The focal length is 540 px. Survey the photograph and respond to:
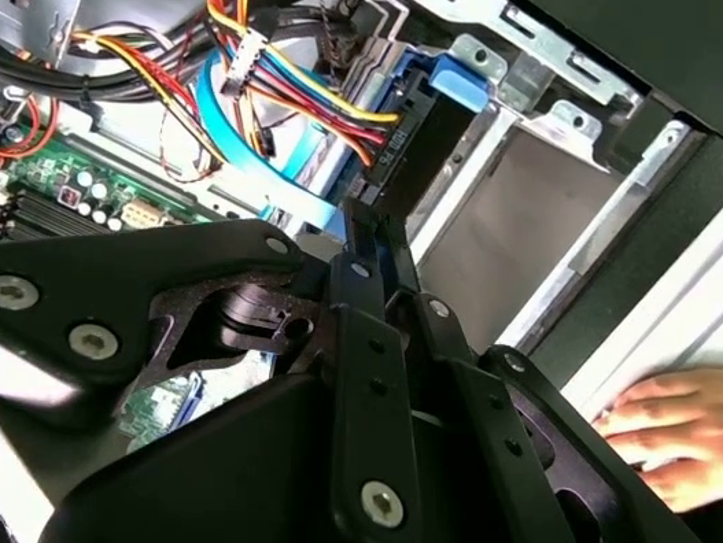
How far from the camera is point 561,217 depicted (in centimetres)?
22.0

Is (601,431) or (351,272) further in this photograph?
(601,431)

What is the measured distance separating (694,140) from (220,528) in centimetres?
16.1

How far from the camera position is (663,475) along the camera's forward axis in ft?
1.25

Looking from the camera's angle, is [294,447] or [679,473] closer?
[294,447]

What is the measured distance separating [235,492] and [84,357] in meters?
0.03

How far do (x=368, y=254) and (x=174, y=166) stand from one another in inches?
8.42

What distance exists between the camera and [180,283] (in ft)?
0.28

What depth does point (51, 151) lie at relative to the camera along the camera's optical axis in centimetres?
29.2

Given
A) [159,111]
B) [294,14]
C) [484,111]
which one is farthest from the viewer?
[159,111]

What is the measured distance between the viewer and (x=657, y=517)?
92 mm

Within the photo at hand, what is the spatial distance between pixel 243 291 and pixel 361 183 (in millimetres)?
80

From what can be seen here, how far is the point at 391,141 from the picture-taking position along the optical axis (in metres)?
0.16

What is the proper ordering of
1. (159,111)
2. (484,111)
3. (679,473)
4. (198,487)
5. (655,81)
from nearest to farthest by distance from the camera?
(198,487) → (655,81) → (484,111) → (159,111) → (679,473)

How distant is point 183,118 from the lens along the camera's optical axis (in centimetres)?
23.0

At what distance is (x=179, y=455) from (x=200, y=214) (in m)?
0.27

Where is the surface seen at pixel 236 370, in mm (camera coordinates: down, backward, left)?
(67, -359, 84)

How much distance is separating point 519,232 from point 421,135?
0.10 m

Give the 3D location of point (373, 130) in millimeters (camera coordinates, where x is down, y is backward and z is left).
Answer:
(-42, -162, -4)

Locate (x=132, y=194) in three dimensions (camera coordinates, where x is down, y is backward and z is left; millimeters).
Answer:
(-44, -304, 131)

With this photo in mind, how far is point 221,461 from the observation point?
6.8cm

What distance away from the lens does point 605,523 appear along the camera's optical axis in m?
0.09

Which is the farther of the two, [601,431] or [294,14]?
[601,431]
